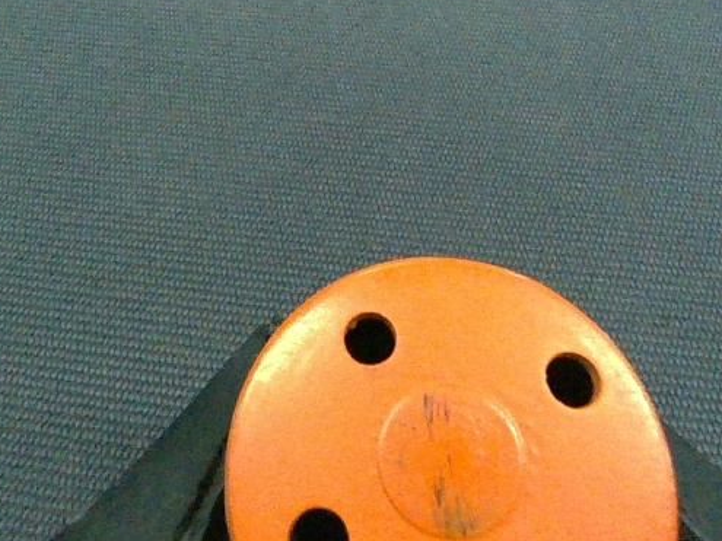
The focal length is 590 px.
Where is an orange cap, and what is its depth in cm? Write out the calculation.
Pixel: (445, 420)
Endpoints: (239, 401), (649, 401)
Size in pixels = 649 − 239 = 410 px
Actual size ≈ 4.8 cm
Distance = focal length × actual size ÷ size in pixels = 590 × 4.8 ÷ 410 = 6.9 cm
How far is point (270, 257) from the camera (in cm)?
15.6
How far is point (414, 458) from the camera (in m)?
0.06
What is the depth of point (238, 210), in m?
0.16
